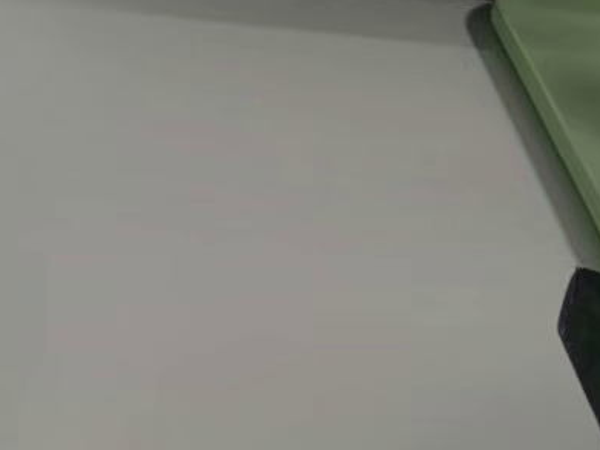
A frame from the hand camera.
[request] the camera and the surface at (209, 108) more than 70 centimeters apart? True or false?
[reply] False.
